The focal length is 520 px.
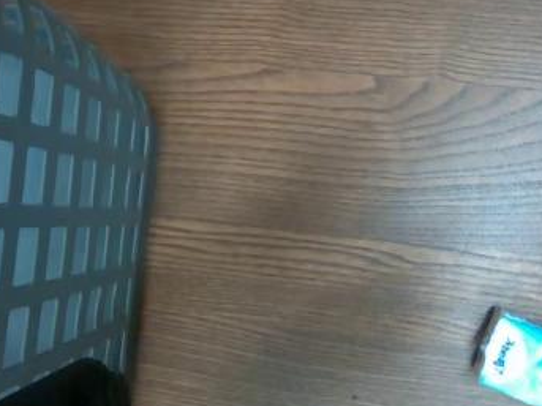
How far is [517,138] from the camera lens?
351mm

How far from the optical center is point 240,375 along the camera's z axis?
0.396 meters

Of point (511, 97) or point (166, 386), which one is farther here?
point (166, 386)

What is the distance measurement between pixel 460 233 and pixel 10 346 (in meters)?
0.278

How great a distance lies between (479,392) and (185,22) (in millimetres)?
358

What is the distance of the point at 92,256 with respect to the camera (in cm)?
31.2

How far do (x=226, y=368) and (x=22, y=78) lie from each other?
0.817 ft

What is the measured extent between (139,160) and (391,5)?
0.215 meters

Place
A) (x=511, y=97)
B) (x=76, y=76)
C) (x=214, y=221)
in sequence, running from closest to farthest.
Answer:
1. (x=76, y=76)
2. (x=511, y=97)
3. (x=214, y=221)

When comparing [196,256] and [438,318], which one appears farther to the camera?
[196,256]

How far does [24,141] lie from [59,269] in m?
0.069

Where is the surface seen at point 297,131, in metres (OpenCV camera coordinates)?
(0.022, -0.054, 0.392)

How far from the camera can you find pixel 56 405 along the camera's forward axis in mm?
86

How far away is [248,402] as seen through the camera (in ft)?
1.290

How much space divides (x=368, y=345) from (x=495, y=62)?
22.9cm

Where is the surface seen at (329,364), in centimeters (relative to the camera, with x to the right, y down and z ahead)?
(4.4, 12.0, 37.9)

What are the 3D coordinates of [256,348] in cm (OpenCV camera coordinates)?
(-0.9, 11.0, 39.3)

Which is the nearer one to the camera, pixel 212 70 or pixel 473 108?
pixel 473 108

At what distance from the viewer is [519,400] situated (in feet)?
1.123

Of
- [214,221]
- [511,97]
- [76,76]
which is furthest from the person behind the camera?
[214,221]

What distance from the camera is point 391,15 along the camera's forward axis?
1.243ft

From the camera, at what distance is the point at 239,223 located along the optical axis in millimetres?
401

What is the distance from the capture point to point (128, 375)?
41.0cm
